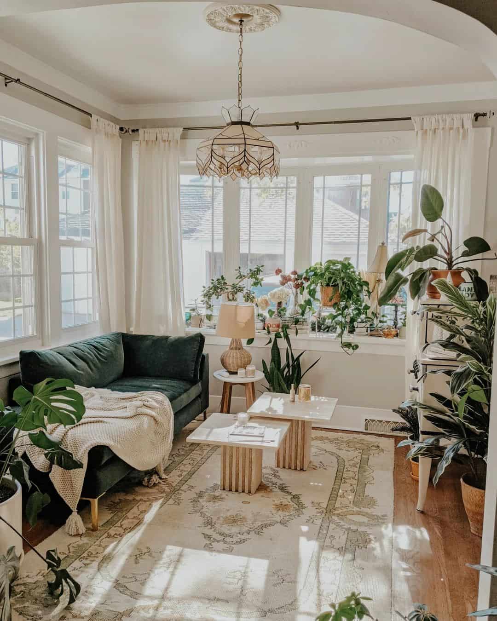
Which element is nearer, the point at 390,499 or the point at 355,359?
the point at 390,499

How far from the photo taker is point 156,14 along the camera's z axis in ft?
9.95

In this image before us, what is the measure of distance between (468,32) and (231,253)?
3672 millimetres

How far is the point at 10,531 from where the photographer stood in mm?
2355

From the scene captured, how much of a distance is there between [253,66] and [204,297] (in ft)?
6.92

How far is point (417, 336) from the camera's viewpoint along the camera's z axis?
4.02 m

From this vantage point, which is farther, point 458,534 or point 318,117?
point 318,117

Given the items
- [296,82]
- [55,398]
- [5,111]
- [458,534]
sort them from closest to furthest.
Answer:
[55,398]
[458,534]
[5,111]
[296,82]

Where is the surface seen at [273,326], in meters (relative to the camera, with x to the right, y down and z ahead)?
(0.23, 0.14, 4.85)

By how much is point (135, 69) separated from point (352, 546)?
3.50 meters

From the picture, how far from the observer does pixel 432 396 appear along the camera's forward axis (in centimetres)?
317

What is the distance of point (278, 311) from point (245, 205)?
3.47 ft

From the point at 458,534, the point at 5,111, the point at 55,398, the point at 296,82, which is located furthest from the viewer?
the point at 296,82

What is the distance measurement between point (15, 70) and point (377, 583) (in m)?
3.77

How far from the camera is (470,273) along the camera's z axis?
137 inches

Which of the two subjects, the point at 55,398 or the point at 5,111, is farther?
the point at 5,111

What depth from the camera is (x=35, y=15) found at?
3068 mm

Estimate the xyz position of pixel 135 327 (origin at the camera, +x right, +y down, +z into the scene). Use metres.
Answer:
(-1.04, 0.16, 5.01)

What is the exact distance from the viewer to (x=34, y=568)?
2.52 metres

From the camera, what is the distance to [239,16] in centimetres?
302

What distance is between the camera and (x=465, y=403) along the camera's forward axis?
8.15ft

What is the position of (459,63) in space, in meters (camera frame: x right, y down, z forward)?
(1.46, -1.71, 3.73)

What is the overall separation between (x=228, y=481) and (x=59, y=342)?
1800 millimetres
